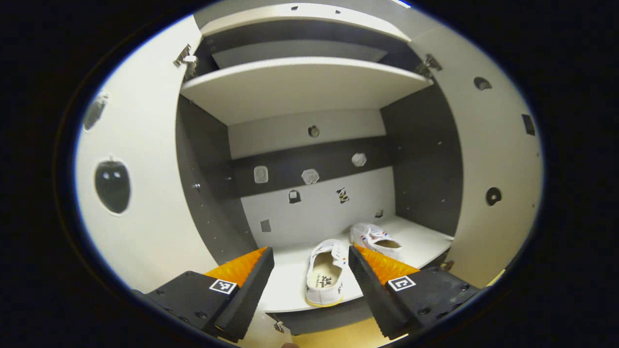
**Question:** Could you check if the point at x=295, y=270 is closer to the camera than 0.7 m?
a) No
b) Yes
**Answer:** b) Yes

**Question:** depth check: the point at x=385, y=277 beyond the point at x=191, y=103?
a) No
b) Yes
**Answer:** a) No

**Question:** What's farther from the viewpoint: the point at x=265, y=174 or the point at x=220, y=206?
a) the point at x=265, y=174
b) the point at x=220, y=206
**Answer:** a) the point at x=265, y=174

